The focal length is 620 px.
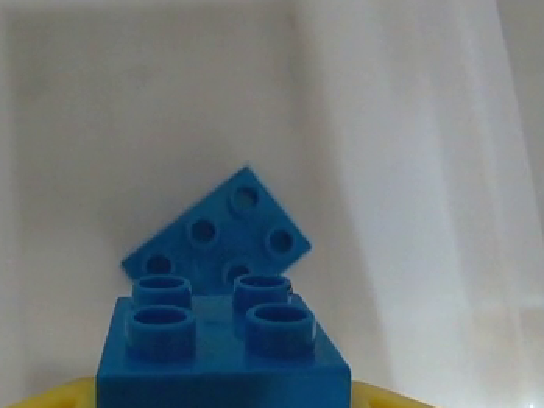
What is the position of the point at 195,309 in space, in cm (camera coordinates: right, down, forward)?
(-1.2, 1.6, 9.5)

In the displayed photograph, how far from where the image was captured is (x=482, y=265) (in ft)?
0.43

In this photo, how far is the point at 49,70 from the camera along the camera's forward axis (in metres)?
0.20

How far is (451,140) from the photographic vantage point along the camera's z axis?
13.5cm

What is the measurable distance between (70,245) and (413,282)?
0.343 ft

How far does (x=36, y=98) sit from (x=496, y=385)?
154 millimetres

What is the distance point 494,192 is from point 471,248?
14 millimetres

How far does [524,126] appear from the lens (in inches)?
9.06

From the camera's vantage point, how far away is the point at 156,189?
0.645ft

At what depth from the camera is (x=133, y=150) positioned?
0.645ft

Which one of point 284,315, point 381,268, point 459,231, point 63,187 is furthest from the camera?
point 63,187

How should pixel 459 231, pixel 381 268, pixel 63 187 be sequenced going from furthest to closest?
1. pixel 63 187
2. pixel 381 268
3. pixel 459 231

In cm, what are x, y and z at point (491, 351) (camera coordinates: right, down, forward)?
(4.4, 3.0, 12.9)

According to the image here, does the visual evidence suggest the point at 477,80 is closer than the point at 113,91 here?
Yes

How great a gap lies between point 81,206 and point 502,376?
0.13 metres

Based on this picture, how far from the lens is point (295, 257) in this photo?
17.8 centimetres

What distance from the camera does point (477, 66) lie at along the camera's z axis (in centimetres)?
13.9

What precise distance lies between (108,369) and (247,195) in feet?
0.37

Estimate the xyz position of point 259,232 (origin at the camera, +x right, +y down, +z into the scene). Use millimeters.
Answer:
(-4, 8, 178)

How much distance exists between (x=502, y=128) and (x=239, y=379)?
9.2 centimetres

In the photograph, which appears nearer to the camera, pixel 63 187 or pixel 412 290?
pixel 412 290

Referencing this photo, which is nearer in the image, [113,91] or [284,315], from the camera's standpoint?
[284,315]

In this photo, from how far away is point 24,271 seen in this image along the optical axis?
0.599 feet
